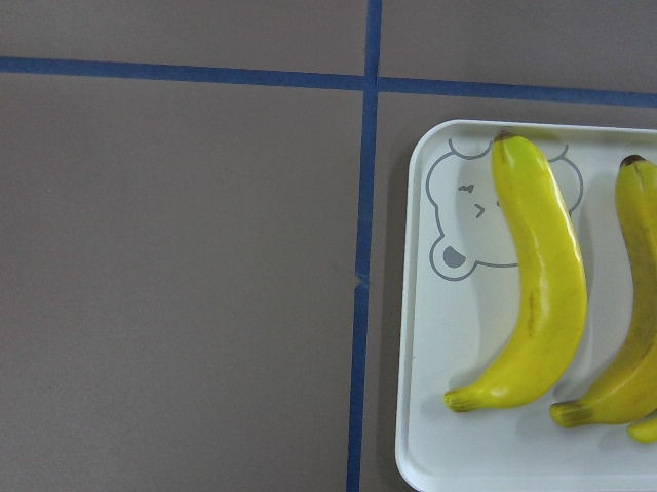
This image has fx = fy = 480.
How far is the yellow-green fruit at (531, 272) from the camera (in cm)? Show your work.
True span ≈ 16.1 cm
Opposite edges: (505, 407), (551, 171)
Apparent span = √((551 - 505)² + (407 - 171)²) = 240 px
Depth = focal length · true span / apparent span = 480 · 16.1 / 240 = 32.2 cm
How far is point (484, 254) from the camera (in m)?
0.340
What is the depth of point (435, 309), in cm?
34.0
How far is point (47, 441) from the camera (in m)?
0.333
